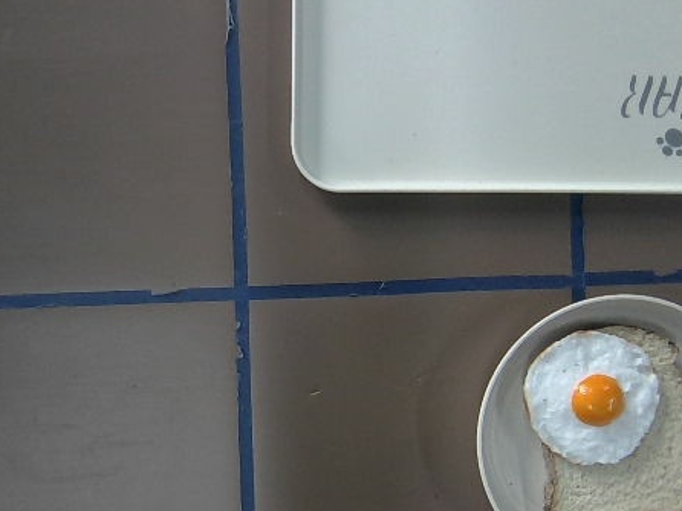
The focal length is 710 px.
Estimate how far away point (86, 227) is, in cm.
50.6
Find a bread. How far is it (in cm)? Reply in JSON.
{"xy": [658, 479], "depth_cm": 49.4}
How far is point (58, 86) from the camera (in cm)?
50.1
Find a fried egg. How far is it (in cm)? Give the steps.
Position in the image: (591, 386)
Opposite edges: (525, 397), (658, 397)
Apparent span = 658 - 525 = 133 px
Actual span ≈ 9.0 cm
Depth = focal length · actual span / apparent span = 710 · 9.0 / 133 = 48.0 cm
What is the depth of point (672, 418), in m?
0.493
